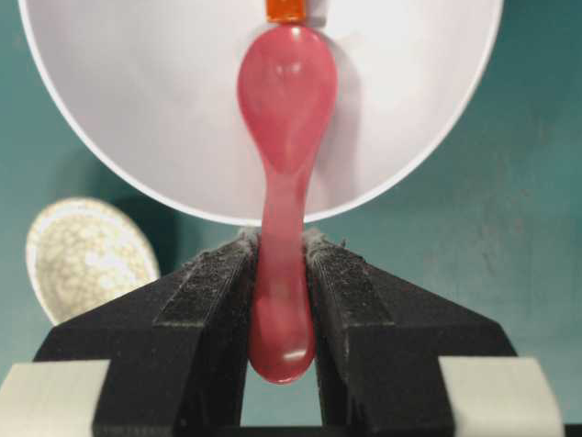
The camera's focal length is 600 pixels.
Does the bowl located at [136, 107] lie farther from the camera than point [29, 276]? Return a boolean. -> False
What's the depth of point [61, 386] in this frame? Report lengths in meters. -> It's roughly 0.08 meters from the lens.
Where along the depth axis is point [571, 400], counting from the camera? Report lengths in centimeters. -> Estimated at 28 centimeters.
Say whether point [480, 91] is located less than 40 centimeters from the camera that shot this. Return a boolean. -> True
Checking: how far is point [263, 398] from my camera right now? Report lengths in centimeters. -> Point [263, 398] sits about 31 centimeters away.
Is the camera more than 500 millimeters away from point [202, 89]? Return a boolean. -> False
